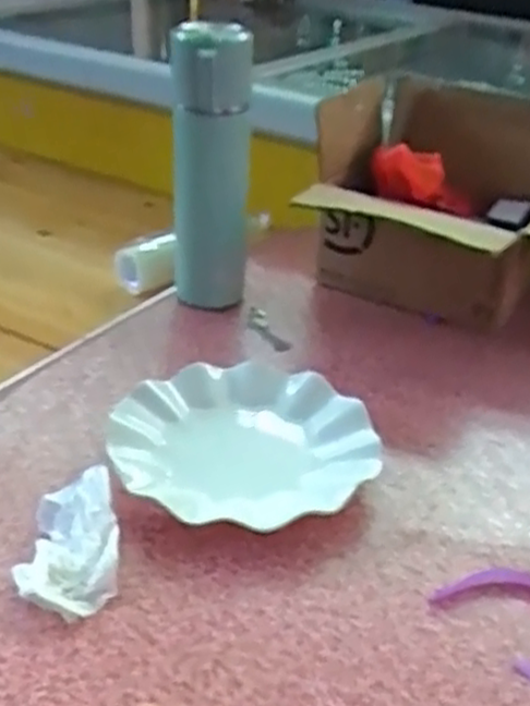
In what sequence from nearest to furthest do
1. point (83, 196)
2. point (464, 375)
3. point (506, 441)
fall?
point (506, 441)
point (464, 375)
point (83, 196)

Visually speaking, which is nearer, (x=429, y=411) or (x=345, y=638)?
(x=345, y=638)

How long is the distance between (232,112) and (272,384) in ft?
0.742

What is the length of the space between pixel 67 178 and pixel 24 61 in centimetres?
16.4

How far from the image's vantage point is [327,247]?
79.7 cm

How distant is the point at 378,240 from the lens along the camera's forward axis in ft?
2.523

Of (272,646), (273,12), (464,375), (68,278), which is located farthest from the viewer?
(273,12)

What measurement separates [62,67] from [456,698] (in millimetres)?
956

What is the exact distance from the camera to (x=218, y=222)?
2.316 ft

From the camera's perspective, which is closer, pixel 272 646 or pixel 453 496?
pixel 272 646

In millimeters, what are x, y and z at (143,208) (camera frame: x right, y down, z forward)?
(-155, -184, 1062)

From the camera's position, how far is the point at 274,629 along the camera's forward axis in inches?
17.81

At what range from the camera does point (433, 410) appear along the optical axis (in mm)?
645

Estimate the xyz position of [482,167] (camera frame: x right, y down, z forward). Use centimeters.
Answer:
(21.6, -18.4, 81.4)

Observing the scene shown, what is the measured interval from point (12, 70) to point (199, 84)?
65.3 cm

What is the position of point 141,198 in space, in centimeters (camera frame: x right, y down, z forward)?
(-15.7, -19.6, 105.8)

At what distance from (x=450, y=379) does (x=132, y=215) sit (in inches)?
20.76

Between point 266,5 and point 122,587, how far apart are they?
4.173ft

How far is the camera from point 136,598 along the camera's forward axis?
1.541 ft

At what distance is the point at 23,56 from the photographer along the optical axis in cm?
114.6

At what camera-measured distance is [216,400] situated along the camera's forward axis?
0.625 m

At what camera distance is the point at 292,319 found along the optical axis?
80.1 centimetres

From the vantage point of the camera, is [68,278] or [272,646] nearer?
[272,646]
